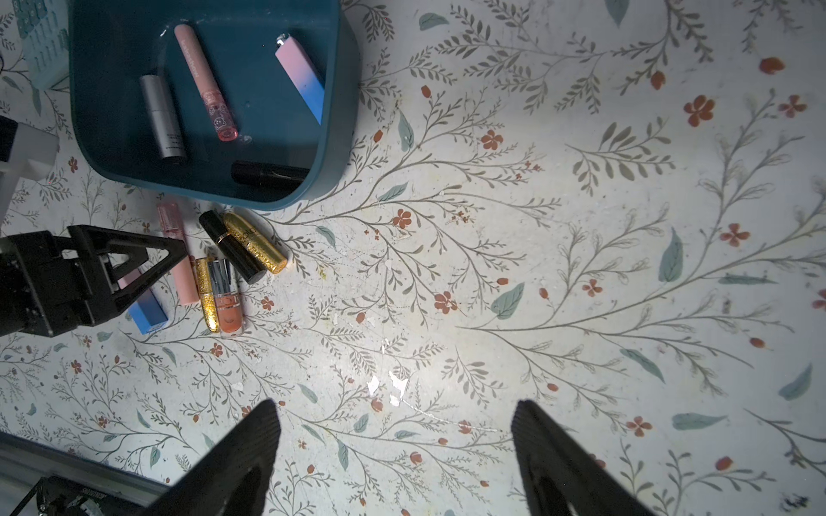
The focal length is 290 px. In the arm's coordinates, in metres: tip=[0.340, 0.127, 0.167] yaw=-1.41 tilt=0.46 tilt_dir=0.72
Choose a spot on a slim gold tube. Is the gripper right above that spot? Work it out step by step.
Slim gold tube: at (259, 246)
Spot straight below the gripper: (449, 303)
Error right in the image ≈ -0.175 m
Error up in the image ≈ 0.043 m
Image right, in the arm's axes = (cos(yaw), sin(yaw)) = (cos(-1.41), sin(-1.41)) = (0.160, -0.987)
Image up, in the arm's axes = (-sin(yaw), cos(yaw)) = (0.987, 0.160)
Move = error right × image right + error up × image up = -0.175 × (0.160, -0.987) + 0.043 × (0.987, 0.160) = (0.014, 0.180) m
Target = tip + move = (0.340, 0.127) + (0.014, 0.180) = (0.354, 0.307) m
Distance to move = √(0.014² + 0.180²) = 0.181 m
Lined up (within 0.02 m)? 0.181 ≥ 0.02, so no
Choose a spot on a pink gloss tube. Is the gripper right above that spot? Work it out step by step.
Pink gloss tube: at (187, 40)
Spot straight below the gripper: (449, 303)
Error right in the image ≈ -0.234 m
Error up in the image ≈ 0.215 m
Image right, in the arm's axes = (cos(yaw), sin(yaw)) = (cos(-1.41), sin(-1.41)) = (0.160, -0.987)
Image up, in the arm's axes = (-sin(yaw), cos(yaw)) = (0.987, 0.160)
Move = error right × image right + error up × image up = -0.234 × (0.160, -0.987) + 0.215 × (0.987, 0.160) = (0.175, 0.265) m
Target = tip + move = (0.340, 0.127) + (0.175, 0.265) = (0.515, 0.392) m
Distance to move = √(0.175² + 0.265²) = 0.318 m
Lined up (within 0.02 m)? 0.318 ≥ 0.02, so no
